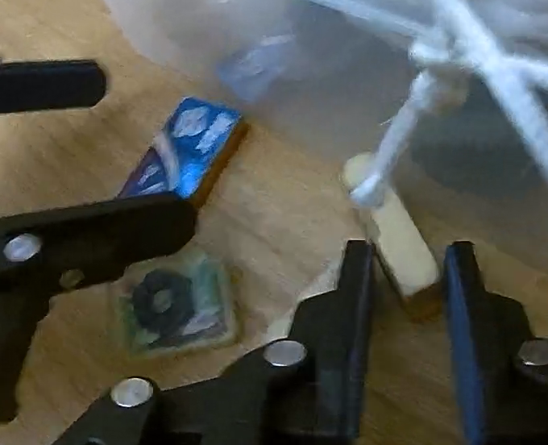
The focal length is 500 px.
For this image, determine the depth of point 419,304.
It's roughly 11.7 cm from the lens.
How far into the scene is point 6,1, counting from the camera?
I'd estimate 28.1 cm.
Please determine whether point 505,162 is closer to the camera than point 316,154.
yes
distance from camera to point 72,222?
Looks like 10.8 cm.
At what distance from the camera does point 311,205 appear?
It's about 15.0 cm away.
